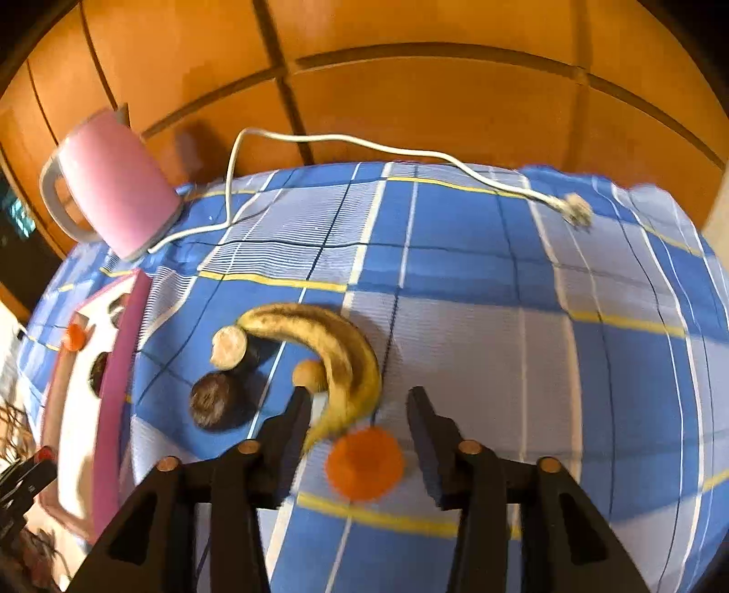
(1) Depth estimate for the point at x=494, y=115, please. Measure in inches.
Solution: The camera is 9.9 inches from the point at x=494, y=115.
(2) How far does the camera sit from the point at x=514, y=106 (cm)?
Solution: The point at x=514, y=106 sits about 23.0 centimeters away.
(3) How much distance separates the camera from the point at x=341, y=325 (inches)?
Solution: The point at x=341, y=325 sits about 7.0 inches away.
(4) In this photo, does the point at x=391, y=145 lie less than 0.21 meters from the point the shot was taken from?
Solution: No.
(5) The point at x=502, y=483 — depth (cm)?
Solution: Its depth is about 6.1 centimeters.
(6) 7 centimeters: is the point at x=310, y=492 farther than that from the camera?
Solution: Yes.
